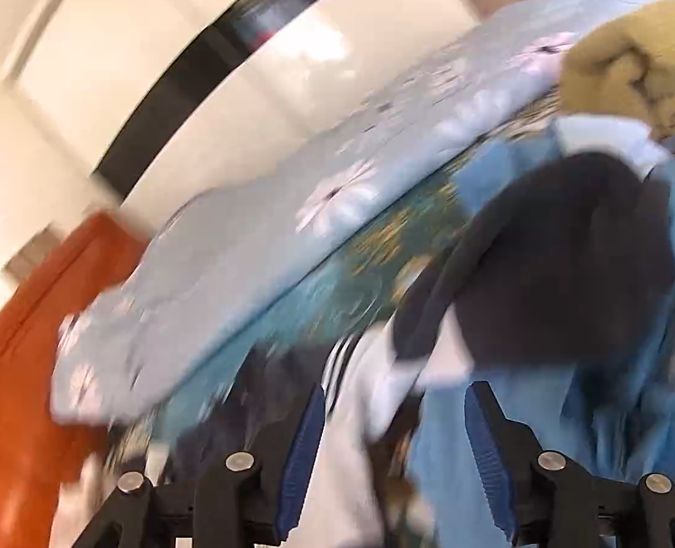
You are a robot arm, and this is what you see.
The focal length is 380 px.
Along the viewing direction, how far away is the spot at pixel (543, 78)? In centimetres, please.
About 47.0 cm from the camera.

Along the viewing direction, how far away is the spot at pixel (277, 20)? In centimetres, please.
About 146.1 cm from the camera.

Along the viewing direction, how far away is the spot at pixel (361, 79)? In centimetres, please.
About 161.0 cm from the camera.

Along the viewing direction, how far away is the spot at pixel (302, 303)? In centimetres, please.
About 58.2 cm from the camera.

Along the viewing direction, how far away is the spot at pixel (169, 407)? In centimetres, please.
About 76.6 cm from the camera.

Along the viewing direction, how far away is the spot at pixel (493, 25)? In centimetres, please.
About 85.1 cm from the camera.

